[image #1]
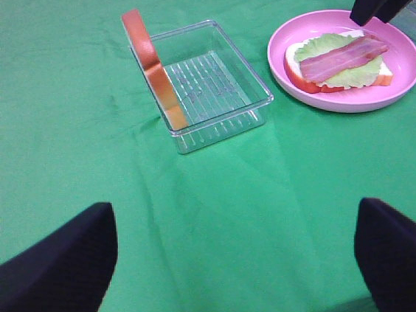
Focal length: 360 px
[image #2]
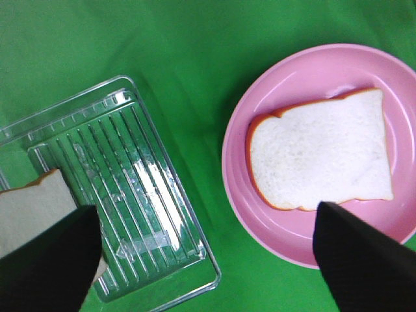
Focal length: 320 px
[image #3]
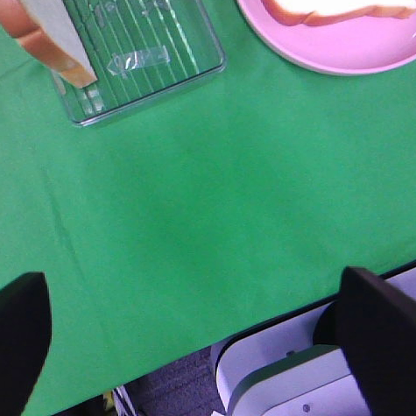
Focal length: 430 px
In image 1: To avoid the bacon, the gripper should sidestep left.
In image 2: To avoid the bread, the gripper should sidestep left.
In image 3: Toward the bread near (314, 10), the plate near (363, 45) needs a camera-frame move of 0.05 metres to the left, 0.02 metres up and 0.02 metres back.
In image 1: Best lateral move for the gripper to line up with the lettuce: right.
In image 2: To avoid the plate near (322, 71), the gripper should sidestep left.
